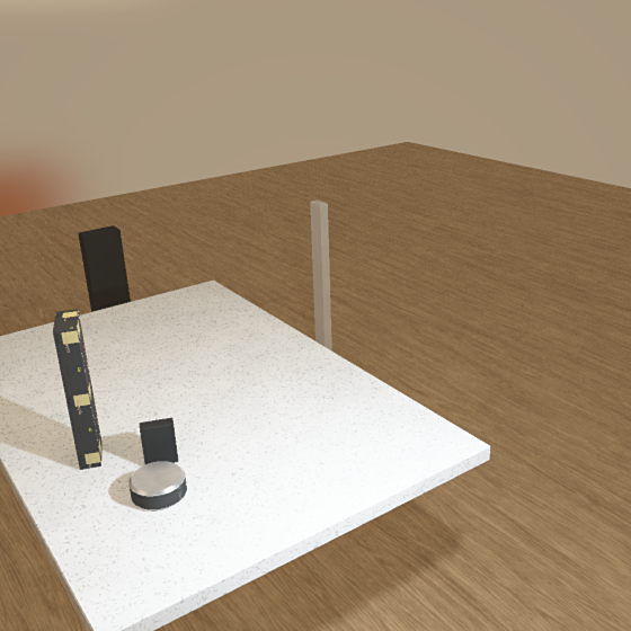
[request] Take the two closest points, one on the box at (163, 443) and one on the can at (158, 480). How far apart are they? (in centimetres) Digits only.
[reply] 3.5
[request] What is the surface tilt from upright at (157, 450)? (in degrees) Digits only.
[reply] 0
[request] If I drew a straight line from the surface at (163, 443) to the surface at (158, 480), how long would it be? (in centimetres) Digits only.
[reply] 9.2
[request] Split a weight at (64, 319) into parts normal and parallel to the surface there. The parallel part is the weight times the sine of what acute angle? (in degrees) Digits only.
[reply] 0
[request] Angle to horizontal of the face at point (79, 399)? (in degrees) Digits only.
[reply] 90
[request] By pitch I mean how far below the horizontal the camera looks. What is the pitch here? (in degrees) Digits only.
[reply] 24
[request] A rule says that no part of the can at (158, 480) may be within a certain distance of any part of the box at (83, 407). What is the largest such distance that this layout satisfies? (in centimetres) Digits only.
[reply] 9.3
